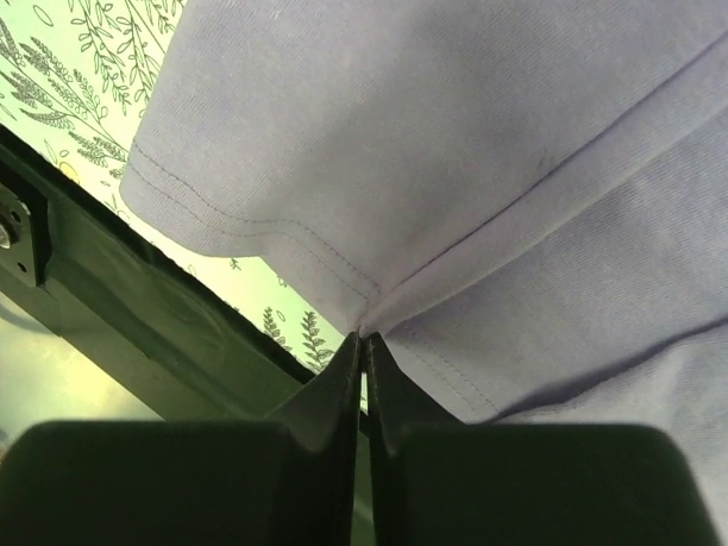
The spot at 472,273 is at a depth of 13.0cm.
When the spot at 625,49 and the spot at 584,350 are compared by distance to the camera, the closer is the spot at 625,49.
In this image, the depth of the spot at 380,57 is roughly 10.8cm.
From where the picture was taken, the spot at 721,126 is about 8.9cm away.
